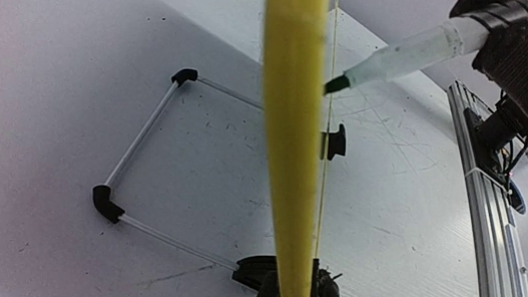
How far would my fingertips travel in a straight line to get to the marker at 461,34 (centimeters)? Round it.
8 cm
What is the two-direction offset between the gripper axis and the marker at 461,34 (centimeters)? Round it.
right 4 cm / up 7 cm
